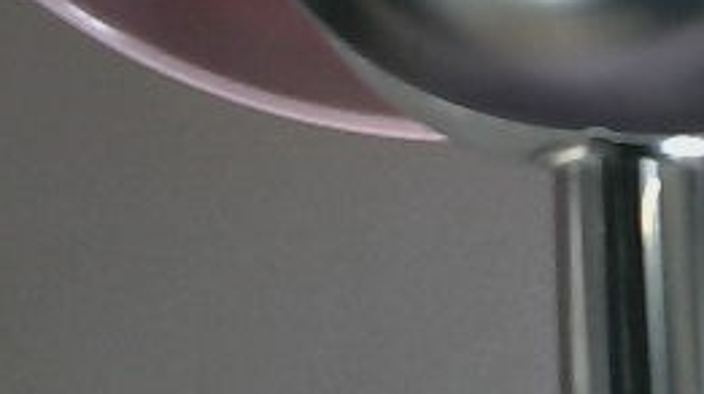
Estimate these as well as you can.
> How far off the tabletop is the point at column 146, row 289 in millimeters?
0
